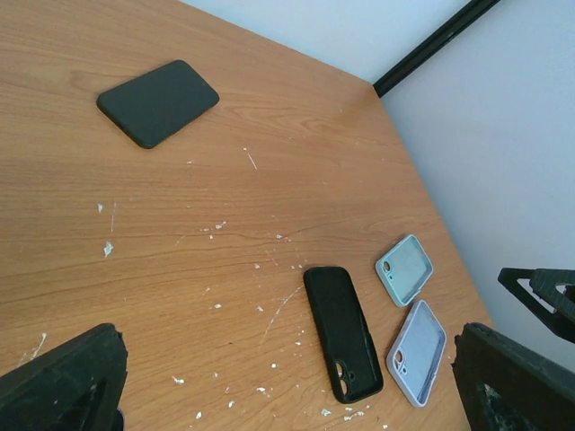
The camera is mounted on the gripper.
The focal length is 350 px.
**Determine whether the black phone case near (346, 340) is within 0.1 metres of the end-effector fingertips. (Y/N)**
N

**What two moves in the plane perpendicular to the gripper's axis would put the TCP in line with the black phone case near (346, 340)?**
right: 0.068 metres / down: 0.231 metres

